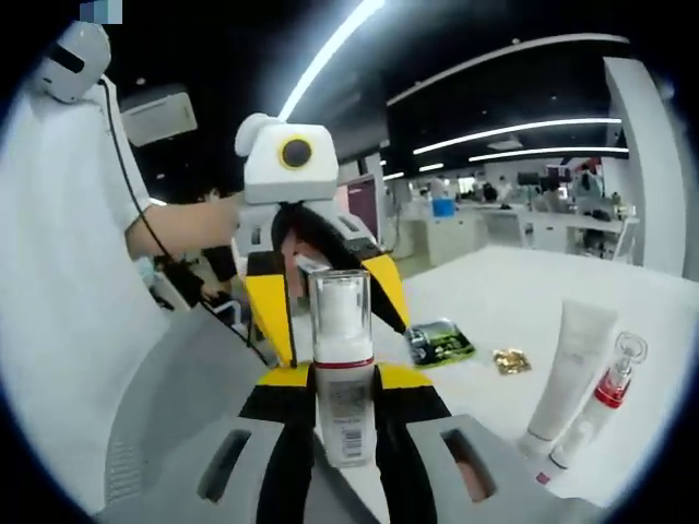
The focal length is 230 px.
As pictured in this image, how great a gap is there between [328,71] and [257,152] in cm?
306.1

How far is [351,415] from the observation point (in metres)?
0.094

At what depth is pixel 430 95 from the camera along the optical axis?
2.835m

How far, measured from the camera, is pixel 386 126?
52.5cm

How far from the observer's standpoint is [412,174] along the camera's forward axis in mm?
5315

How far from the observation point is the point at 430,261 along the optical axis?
3.204 metres

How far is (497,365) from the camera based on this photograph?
30.1 cm

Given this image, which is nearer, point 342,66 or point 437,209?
point 342,66

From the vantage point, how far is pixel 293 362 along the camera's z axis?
0.101 metres

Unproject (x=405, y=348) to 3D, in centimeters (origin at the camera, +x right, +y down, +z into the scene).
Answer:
(11.8, 16.7, 42.0)

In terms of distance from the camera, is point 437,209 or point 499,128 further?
point 499,128

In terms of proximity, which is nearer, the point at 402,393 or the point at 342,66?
the point at 402,393

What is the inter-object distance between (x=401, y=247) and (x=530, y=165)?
362.5 cm

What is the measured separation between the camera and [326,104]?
69.8cm

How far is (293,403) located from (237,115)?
11.763 feet

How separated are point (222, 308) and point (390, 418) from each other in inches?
56.44

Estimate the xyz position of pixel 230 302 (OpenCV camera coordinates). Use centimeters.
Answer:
(-71.0, 24.8, 130.7)

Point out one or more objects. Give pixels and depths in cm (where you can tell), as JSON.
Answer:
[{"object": "slim red-collared bottle", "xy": [608, 399]}, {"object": "white matte tube", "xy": [568, 366]}, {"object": "pump bottle", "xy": [343, 377], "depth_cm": 9.4}]
